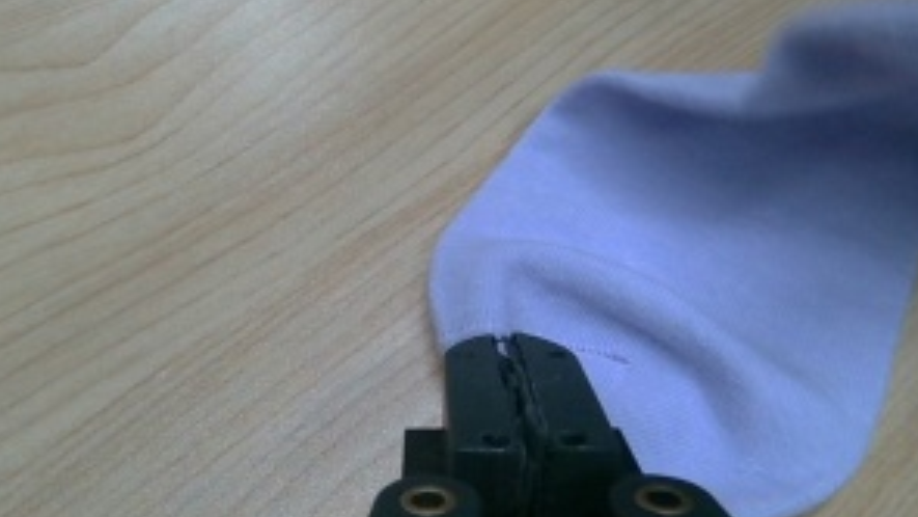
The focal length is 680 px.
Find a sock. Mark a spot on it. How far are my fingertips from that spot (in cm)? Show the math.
Where the fingertips would meet: at (490, 400), depth ≈ 11.4 cm
Sock: at (692, 232), depth ≈ 12.2 cm
Ahead = object depth − fingertip depth = 12.2 − 11.4 = 0.8 cm
Right of the fingertips ≈ 3.7 cm
Down from the fingertips ≈ -3.0 cm
Total distance = √(ahead² + right² + down²) = √(0.8² + 3.7² + (-3.0)²) = 4.8 cm
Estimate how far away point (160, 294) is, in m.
0.120
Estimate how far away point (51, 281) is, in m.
0.119
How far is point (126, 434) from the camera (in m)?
0.108
